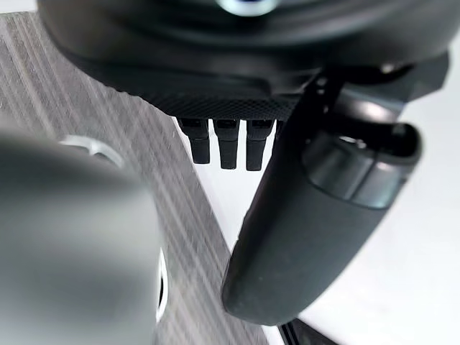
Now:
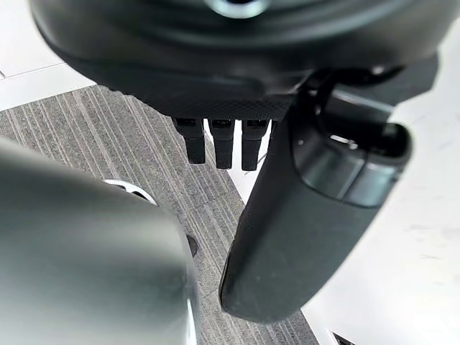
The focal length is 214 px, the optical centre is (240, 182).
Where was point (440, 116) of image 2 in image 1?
hidden
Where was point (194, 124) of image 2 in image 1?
on the gripper
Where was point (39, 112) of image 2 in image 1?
out of view
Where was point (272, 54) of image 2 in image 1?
on the gripper
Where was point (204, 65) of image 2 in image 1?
on the gripper
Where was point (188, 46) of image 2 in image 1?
on the gripper
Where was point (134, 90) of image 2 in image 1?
on the gripper
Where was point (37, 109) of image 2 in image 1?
out of view
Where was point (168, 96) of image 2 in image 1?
on the gripper
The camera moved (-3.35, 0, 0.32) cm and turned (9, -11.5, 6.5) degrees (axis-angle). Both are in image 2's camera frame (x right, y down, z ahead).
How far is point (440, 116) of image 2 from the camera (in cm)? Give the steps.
Match in image 1: hidden, so can't triangulate
Estimated depth ~ 16.5 cm
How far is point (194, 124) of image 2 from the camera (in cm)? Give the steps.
Match in image 1: it moves with the camera, so can't triangulate
Estimated depth ~ 11.3 cm
